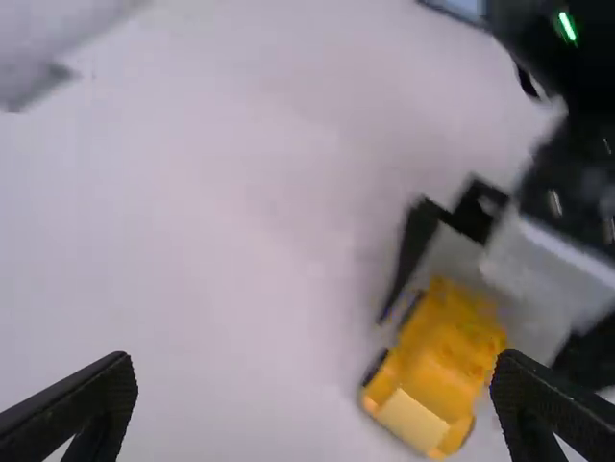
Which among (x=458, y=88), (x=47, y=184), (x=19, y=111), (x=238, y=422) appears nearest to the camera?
(x=238, y=422)

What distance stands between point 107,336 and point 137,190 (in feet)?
0.355

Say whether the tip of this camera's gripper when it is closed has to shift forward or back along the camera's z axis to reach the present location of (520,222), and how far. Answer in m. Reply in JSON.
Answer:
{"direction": "forward", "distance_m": 0.034}

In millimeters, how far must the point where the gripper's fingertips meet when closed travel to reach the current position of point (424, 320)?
126

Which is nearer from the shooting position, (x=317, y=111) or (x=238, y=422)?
(x=238, y=422)

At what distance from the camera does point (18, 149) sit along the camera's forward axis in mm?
286

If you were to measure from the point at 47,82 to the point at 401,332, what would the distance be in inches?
13.98

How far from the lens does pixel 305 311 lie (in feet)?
0.812

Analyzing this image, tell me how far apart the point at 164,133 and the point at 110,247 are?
10.6 cm

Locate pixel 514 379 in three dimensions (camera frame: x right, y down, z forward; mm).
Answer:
(46, 34, 86)

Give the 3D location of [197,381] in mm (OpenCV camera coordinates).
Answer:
(-70, 87, 221)

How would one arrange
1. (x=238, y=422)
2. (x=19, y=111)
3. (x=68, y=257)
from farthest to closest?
1. (x=19, y=111)
2. (x=68, y=257)
3. (x=238, y=422)

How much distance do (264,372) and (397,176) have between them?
0.181m

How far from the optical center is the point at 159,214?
271mm

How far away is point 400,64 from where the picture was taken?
1.221 ft

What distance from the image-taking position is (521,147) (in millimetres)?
335

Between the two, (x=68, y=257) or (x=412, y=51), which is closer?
(x=68, y=257)

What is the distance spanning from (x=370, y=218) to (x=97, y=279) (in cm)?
19.4

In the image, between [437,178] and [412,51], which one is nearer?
[437,178]

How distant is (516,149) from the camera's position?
33.4cm

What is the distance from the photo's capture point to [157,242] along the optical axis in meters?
0.261

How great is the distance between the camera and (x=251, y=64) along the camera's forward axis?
13.92 inches

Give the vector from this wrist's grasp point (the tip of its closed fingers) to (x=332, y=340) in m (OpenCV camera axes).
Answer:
(0.010, 0.033, 0.146)

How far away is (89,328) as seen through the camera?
229 millimetres

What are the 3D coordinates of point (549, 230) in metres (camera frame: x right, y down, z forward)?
(0.079, -0.001, 0.126)

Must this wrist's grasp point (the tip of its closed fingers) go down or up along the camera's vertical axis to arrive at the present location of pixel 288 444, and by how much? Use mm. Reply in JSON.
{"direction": "down", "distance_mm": 84}

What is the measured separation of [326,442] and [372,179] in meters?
0.190
